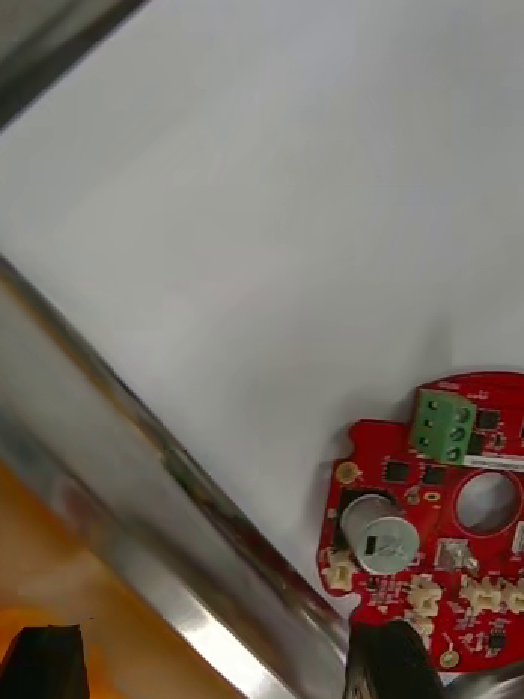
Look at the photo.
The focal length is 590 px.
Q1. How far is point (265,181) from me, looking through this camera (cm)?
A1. 13.9 cm

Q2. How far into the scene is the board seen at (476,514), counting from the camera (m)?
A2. 0.170 m

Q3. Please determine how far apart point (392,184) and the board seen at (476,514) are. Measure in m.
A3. 0.095 m

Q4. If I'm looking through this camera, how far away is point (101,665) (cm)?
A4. 18.1 cm

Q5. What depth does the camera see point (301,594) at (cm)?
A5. 17.5 cm

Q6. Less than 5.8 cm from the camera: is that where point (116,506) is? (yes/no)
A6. no

